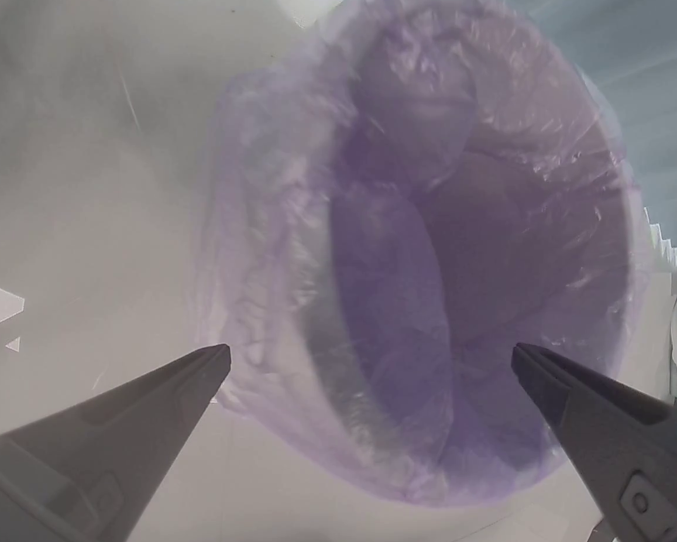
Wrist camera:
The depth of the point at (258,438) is 12.9 inches.
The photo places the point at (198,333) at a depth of 11.7 inches.
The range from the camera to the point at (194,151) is 11.1 inches.
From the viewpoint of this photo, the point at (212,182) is 11.6 inches away.
